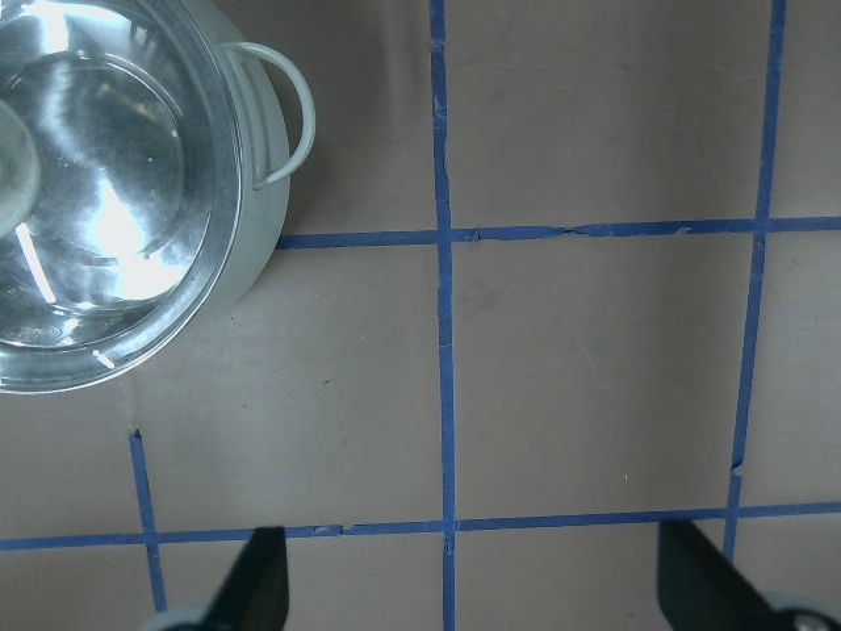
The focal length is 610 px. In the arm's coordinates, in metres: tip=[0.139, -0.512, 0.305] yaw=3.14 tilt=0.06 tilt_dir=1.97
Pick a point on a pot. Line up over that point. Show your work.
Pot: pixel (147, 164)
Going straight down, the gripper lands at: (429, 324)
Error right in the image ~ -0.181 m
Error up in the image ~ 0.120 m
Image right, in the arm's axes = (cos(yaw), sin(yaw)) = (cos(3.14), sin(3.14)) = (-1.000, 0.002)
Image up, in the arm's axes = (-sin(yaw), cos(yaw)) = (-0.002, -1.000)
Move = error right * image right + error up * image up = -0.181 * (-1.000, 0.002) + 0.120 * (-0.002, -1.000) = (0.181, -0.120) m
Target = tip + move = (0.139, -0.512) + (0.181, -0.120) = (0.320, -0.632) m
Distance to move = sqrt(0.181**2 + (-0.120)**2) = 0.217 m
Lined up already (within 0.02 m)? 0.217 >= 0.02, so no
